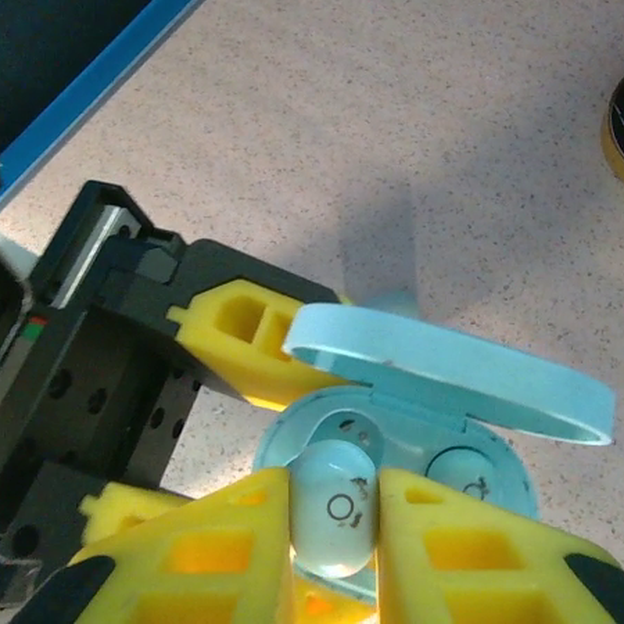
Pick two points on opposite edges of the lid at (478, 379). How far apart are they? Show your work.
Actual span ≈ 5.5 cm
Endpoints: (293, 323), (611, 420)
Span in pixels = sqrt((611 - 293)^2 + (420 - 323)^2) = 332 px
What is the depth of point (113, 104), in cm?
58.3
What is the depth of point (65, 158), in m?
0.568
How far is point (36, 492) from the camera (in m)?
0.109
